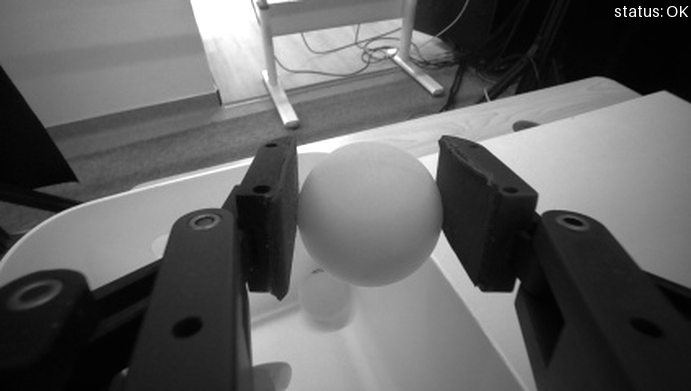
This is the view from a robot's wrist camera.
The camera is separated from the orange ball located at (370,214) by 0.100 meters.
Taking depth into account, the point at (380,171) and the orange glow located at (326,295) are 0.191 meters apart.
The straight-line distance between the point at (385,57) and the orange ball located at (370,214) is 2.229 meters.
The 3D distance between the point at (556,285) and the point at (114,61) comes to 1.778 meters.
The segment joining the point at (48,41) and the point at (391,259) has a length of 1.737 meters.
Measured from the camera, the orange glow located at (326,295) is 0.274 meters away.
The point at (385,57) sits 2.149 meters from the camera.
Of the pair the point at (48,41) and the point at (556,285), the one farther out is the point at (48,41).
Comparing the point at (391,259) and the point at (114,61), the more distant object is the point at (114,61).
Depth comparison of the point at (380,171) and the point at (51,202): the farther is the point at (51,202).
